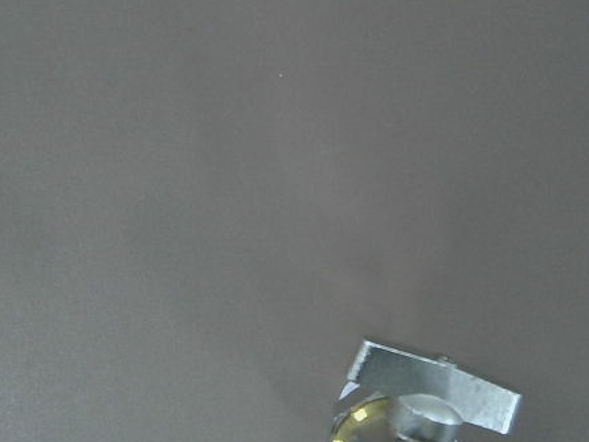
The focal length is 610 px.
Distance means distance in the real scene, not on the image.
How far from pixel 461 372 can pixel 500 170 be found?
7.7 centimetres

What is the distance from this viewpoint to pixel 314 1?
0.211 m

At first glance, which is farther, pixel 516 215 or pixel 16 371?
pixel 16 371

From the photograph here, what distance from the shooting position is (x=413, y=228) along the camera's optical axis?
22.2 centimetres

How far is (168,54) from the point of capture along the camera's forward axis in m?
0.217

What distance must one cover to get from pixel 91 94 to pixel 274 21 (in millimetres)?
69

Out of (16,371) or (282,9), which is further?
(16,371)

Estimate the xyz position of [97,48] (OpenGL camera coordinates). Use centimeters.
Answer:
(-6.8, 6.0, -21.8)

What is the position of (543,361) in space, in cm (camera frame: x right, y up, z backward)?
(9.5, -5.4, -22.9)

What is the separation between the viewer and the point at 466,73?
0.212 m

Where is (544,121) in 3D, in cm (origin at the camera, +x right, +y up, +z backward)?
(8.9, 3.6, -21.3)

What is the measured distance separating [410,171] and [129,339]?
0.122m

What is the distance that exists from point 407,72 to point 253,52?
0.177 ft

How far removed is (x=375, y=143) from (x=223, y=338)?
0.301ft

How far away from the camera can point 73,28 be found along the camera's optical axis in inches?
8.55

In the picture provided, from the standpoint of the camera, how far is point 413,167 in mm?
218

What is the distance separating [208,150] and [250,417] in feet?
0.341

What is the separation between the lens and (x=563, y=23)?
0.681 ft

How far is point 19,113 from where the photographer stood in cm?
22.3

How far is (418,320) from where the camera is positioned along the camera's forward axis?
0.228m
